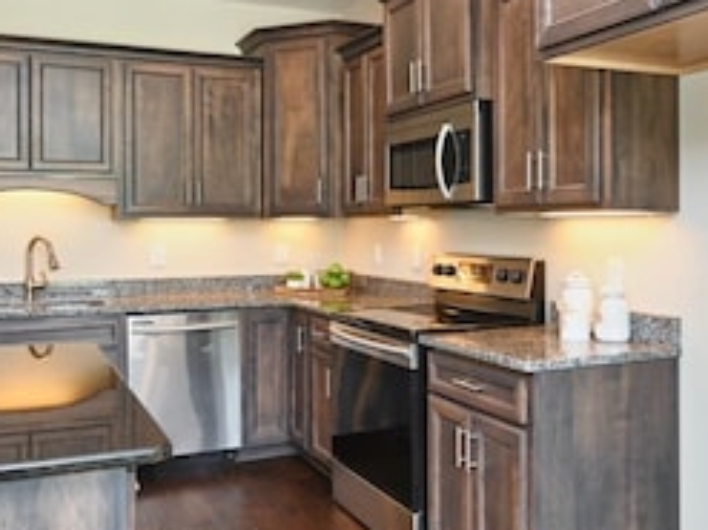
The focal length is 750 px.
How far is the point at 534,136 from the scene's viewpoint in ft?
9.01

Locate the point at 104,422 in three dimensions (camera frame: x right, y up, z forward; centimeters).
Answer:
(-53, -33, 158)

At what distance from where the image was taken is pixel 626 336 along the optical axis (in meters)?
2.78

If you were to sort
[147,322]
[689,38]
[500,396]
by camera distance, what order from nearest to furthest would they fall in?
[689,38] < [500,396] < [147,322]

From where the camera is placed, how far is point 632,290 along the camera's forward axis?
9.39ft

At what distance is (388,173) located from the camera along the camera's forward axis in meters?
3.70

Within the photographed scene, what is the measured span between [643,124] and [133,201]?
105 inches

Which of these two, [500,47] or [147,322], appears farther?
[147,322]

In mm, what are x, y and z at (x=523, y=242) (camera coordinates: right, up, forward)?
(732, 113, 3388)

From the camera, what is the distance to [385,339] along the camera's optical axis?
3186 millimetres

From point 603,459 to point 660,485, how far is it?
28cm

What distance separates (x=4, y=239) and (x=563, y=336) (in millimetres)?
3010

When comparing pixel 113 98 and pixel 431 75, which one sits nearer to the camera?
pixel 431 75

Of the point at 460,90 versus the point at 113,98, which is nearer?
the point at 460,90

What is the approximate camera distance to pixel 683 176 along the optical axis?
266 cm

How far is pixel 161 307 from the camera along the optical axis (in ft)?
12.7

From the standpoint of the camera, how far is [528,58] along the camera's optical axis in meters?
2.76

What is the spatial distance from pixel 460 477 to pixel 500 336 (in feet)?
1.74

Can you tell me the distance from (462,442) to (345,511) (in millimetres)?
1032

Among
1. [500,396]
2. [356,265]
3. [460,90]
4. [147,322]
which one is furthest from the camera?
[356,265]

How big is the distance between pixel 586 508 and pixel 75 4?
3.59m

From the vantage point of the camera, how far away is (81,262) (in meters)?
4.26

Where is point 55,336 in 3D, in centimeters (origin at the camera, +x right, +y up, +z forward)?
(-149, -35, 367)
